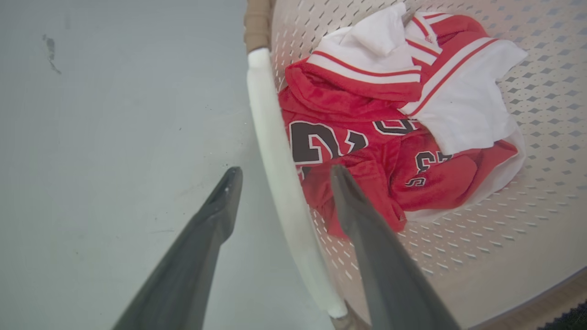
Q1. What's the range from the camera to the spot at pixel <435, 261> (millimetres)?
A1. 193 millimetres

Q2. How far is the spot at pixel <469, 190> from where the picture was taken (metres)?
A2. 0.240 metres

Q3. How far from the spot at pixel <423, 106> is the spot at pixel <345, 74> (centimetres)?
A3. 9.3 centimetres

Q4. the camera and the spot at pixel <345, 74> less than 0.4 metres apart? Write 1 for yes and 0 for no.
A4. 1

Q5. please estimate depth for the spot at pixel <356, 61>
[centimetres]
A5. 23.7 centimetres

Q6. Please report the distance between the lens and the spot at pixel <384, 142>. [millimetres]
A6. 249 millimetres

